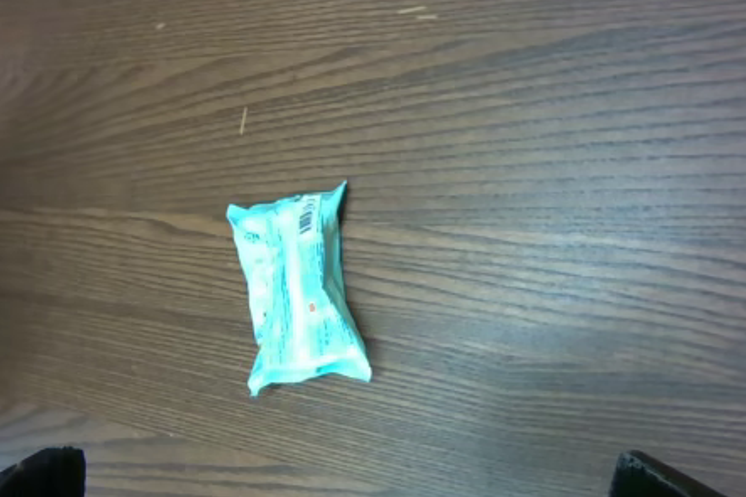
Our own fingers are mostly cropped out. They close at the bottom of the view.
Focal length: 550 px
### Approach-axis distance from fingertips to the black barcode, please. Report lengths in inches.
10 inches

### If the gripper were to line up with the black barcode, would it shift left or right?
left

